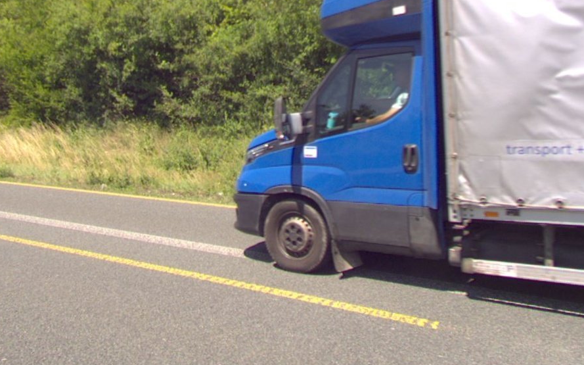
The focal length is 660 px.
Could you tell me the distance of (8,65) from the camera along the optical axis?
18.6 m

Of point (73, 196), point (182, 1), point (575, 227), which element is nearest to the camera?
point (575, 227)

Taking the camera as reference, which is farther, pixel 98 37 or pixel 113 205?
pixel 98 37

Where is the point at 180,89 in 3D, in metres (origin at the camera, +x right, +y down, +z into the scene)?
(-2.89, -2.30, 16.53)

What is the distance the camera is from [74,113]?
60.6ft

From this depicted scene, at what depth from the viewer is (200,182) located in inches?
484

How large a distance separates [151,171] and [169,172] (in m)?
0.64

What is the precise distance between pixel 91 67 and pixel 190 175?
18.0 ft

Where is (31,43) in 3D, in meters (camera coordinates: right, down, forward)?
(-7.80, -3.99, 18.47)

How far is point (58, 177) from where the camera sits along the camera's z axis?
14.0m

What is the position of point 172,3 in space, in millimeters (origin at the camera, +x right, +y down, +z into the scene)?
(-3076, -4417, 16185)

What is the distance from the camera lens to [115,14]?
52.6ft

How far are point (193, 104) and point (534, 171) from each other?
11.7 m

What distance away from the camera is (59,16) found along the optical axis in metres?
16.6

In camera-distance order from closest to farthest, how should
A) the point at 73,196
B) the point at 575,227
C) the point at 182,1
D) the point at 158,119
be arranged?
1. the point at 575,227
2. the point at 73,196
3. the point at 182,1
4. the point at 158,119

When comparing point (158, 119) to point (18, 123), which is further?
point (18, 123)

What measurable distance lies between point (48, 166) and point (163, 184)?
5097 mm

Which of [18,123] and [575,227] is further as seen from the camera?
[18,123]

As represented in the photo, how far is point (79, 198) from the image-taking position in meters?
11.5

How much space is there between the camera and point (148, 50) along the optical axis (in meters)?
16.1

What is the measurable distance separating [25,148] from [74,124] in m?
1.57

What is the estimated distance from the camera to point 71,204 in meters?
10.8

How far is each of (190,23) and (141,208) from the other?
23.0ft
